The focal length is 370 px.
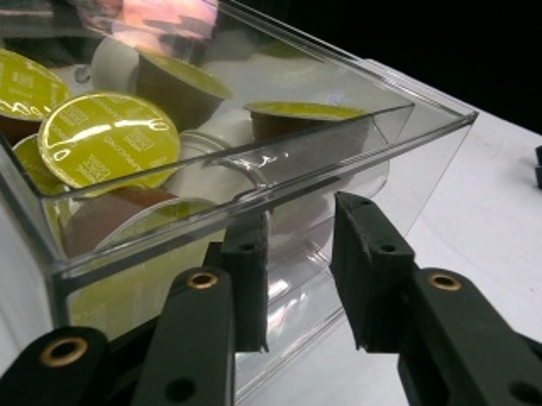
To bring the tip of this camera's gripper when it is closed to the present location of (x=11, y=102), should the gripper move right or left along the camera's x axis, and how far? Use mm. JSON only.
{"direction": "left", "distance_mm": 118}

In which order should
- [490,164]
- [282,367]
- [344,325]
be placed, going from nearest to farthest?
[282,367], [344,325], [490,164]

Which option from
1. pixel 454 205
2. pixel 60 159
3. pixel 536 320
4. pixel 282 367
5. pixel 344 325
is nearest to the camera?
pixel 60 159

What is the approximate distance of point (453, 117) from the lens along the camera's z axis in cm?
14.2

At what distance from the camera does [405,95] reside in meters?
0.159

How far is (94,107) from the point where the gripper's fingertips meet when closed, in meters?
0.092

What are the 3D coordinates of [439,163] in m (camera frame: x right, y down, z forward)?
(0.070, -0.017, 0.154)

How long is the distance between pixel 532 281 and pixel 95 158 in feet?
0.934

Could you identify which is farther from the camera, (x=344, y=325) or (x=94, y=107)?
(x=344, y=325)

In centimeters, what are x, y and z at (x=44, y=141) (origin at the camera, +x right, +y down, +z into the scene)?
(-7.5, -2.1, 12.0)

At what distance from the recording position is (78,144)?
127mm

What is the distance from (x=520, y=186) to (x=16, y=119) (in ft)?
1.416

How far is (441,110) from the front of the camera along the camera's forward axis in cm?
14.3

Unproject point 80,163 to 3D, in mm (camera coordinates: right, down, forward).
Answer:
(-65, -14, 123)

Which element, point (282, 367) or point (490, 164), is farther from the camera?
point (490, 164)

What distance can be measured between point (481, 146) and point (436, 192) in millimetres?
176

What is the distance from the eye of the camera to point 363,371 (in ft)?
0.562

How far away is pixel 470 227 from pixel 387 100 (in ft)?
0.594

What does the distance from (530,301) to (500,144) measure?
0.297 metres

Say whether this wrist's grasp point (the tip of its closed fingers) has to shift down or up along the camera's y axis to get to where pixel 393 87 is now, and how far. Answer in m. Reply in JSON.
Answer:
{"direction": "up", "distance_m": 0.059}

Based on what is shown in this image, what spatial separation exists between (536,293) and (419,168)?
0.556 ft

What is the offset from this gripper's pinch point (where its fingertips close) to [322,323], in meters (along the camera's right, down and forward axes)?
(0.018, 0.054, 0.072)

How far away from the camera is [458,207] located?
0.315 metres

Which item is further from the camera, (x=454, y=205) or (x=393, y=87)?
(x=454, y=205)

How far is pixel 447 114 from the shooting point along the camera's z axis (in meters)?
0.141

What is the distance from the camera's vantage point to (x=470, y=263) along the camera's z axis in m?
0.257

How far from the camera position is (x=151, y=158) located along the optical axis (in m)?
0.142
